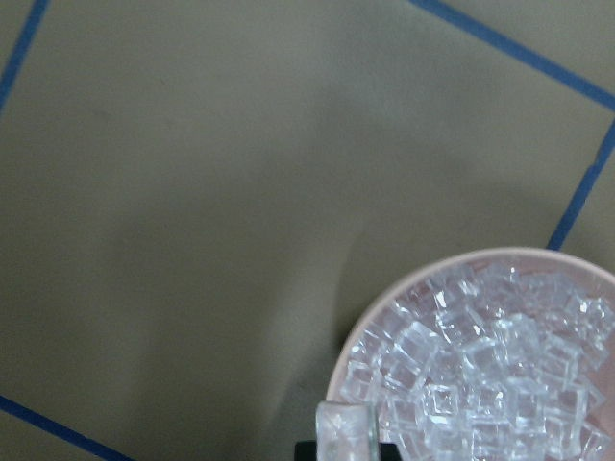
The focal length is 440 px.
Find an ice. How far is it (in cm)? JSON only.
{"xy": [347, 429], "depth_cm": 14.4}
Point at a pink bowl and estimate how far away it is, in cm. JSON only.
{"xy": [588, 276], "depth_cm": 24.1}
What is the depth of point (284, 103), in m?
0.318
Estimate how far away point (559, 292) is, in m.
0.265
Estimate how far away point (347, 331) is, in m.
0.332
